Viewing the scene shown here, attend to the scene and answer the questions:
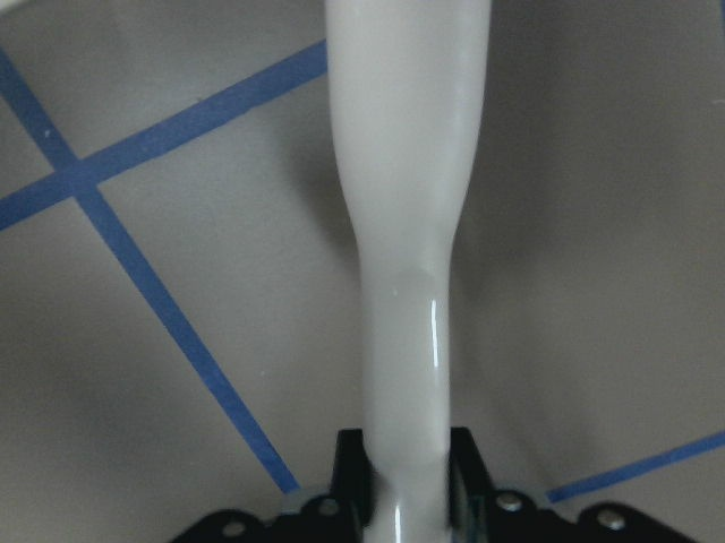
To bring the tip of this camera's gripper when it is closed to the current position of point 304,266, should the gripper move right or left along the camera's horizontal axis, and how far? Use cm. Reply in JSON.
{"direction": "left", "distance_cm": 3.7}

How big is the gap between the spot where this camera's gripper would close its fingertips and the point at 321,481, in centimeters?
11.2

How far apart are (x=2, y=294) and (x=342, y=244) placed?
137 millimetres

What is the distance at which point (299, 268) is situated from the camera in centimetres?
21.2

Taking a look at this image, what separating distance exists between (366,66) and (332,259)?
9.6cm

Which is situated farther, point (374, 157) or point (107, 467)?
point (107, 467)

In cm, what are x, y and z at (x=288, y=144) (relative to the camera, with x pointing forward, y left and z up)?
(19.2, 3.0, 4.5)

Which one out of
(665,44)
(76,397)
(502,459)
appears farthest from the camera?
(502,459)

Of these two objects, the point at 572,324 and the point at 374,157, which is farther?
the point at 572,324

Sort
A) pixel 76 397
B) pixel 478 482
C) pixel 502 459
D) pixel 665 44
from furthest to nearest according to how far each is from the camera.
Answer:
1. pixel 502 459
2. pixel 76 397
3. pixel 665 44
4. pixel 478 482

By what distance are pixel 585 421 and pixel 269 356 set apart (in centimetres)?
15.4

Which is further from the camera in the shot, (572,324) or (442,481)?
(572,324)

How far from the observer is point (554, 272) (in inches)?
8.66

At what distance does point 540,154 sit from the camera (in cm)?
19.9

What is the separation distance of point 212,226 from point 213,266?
0.66 inches

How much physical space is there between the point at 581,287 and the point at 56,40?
218 mm

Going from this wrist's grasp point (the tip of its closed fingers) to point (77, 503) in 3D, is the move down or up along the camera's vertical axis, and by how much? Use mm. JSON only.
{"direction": "down", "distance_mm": 55}

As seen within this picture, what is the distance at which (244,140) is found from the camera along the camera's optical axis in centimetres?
19.0

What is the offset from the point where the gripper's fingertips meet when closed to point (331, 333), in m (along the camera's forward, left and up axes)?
(0.065, 0.027, 0.032)

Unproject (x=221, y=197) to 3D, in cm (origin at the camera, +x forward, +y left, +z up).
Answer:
(19.8, 5.6, 2.7)

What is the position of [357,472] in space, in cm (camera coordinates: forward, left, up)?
(13.2, 0.3, -5.2)

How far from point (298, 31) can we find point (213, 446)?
18.3 cm

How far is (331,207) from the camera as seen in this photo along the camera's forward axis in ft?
0.665

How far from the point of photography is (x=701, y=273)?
0.738ft

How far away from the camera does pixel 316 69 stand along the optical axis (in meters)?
0.182

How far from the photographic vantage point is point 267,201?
200 mm

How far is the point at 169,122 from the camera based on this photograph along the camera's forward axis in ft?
0.609
